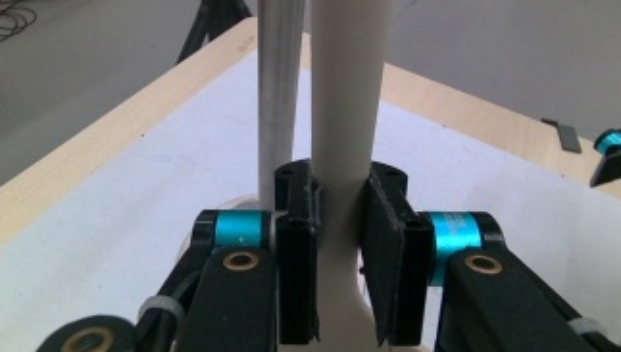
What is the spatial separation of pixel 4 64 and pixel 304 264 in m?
1.80

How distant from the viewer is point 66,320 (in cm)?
28.6

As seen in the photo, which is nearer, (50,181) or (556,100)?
(50,181)

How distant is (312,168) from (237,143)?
1.074 ft

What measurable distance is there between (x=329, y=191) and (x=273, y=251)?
2.5 cm

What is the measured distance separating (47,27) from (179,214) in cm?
168.9

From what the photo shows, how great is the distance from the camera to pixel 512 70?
6.066 feet

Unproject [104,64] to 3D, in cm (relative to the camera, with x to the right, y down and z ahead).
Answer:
(-75.8, -41.1, 150.5)

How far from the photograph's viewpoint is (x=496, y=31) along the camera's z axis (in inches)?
81.11

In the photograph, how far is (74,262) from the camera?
1.035 feet

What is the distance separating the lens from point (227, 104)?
455mm

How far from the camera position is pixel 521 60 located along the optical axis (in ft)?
6.28

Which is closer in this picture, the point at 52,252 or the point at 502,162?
the point at 52,252

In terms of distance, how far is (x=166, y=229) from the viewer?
0.34 m

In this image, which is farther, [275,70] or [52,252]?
[52,252]

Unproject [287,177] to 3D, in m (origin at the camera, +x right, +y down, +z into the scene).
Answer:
(-0.006, 0.000, 0.100)

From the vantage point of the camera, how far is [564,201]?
411mm
